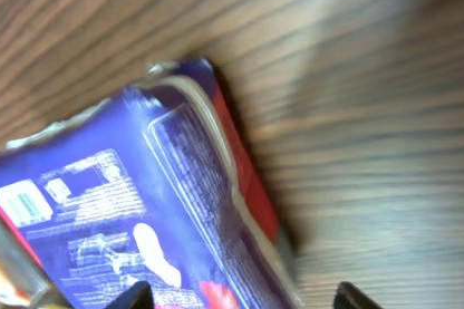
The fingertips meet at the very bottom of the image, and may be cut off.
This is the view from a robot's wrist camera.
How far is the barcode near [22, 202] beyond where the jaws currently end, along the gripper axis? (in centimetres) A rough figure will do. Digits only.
7
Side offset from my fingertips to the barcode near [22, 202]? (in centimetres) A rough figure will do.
10 to the left
